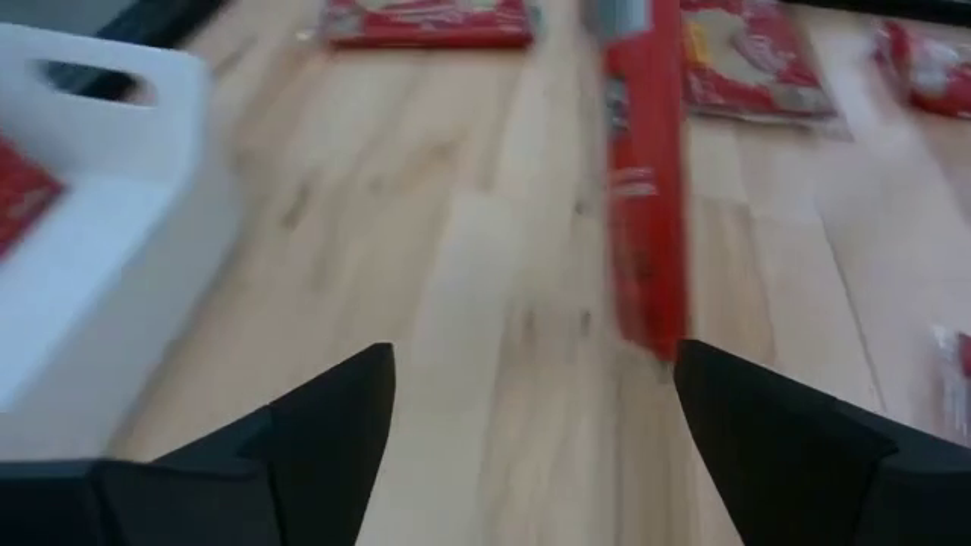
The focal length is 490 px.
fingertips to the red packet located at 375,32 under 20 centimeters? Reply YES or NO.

NO

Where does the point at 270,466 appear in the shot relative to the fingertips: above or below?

Below

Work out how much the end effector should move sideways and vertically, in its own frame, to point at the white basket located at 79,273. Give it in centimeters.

21.1 centimeters left / 2.4 centimeters down

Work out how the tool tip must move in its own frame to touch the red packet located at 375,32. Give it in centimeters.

9.9 centimeters left / 10.4 centimeters up / 31.7 centimeters forward

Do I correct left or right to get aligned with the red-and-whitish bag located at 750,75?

Right

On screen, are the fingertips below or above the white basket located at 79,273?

Below

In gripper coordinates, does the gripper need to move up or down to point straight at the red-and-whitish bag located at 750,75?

Up

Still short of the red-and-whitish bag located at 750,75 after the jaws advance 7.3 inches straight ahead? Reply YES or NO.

YES

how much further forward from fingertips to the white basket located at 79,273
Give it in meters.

0.127 meters

